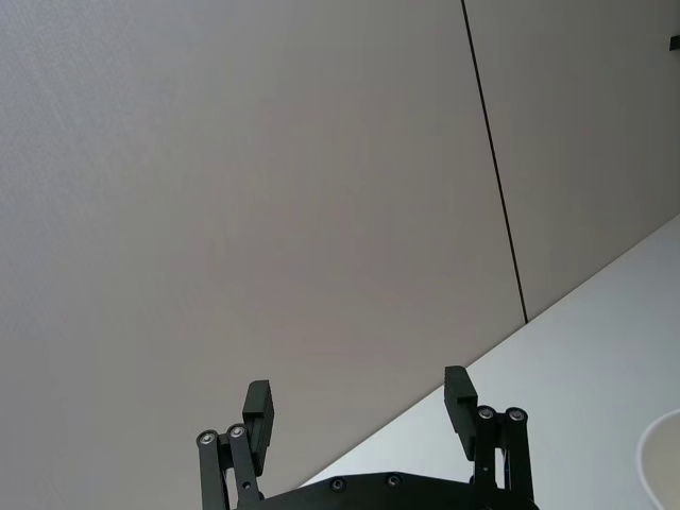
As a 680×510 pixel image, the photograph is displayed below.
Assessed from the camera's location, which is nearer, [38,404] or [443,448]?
[38,404]

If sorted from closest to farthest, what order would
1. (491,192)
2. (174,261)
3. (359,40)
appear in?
(174,261)
(359,40)
(491,192)

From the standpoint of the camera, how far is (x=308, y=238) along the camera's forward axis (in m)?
0.357

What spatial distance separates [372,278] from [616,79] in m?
0.435

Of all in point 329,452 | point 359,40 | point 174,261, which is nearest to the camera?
point 174,261

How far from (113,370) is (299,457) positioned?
184 millimetres

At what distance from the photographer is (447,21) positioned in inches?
15.50

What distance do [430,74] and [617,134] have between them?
330mm

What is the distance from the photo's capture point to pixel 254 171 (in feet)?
1.073

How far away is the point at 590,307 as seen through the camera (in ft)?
1.625

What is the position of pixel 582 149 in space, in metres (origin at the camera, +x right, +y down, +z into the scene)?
(0.304, -0.125, 0.524)

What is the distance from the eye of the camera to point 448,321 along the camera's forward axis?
45.2 centimetres

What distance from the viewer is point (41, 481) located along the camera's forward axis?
285 millimetres

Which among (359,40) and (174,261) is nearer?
(174,261)

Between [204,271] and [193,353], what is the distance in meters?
0.065

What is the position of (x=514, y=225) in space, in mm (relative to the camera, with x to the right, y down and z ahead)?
(199, -26, 481)

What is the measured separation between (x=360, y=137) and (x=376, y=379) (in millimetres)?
233

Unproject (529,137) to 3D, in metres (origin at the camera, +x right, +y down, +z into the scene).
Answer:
(0.213, -0.126, 0.472)

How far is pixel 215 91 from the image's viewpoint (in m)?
0.304

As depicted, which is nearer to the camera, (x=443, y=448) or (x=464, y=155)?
(x=443, y=448)

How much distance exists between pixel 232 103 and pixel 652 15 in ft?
1.934

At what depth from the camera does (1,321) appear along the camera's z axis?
0.262m

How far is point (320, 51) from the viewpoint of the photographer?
338 millimetres
